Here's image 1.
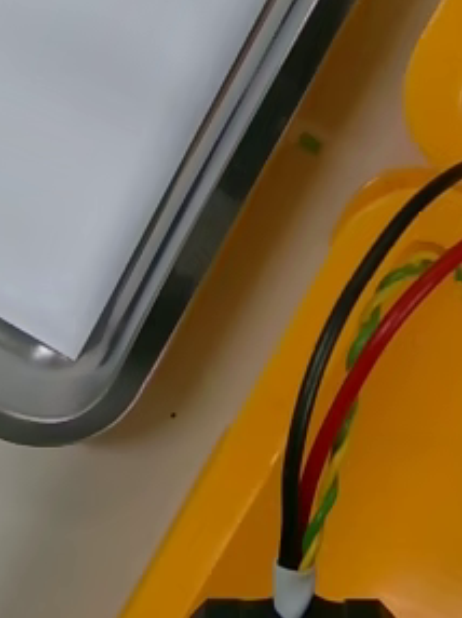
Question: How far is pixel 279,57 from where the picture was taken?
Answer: 24.4 centimetres.

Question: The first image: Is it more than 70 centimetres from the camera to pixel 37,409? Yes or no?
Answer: No.

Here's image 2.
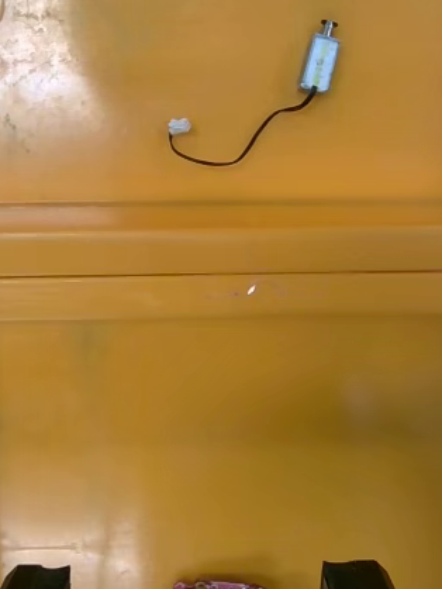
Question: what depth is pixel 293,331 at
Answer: 25.7 centimetres.

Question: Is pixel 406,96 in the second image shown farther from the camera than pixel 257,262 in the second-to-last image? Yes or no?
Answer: No.

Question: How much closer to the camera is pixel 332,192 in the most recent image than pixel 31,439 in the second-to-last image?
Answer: 4.9 centimetres.

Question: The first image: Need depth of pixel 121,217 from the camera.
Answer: 29.2 centimetres.

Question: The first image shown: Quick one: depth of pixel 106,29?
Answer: 27.1 centimetres.

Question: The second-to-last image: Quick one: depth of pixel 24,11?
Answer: 27.2 centimetres.

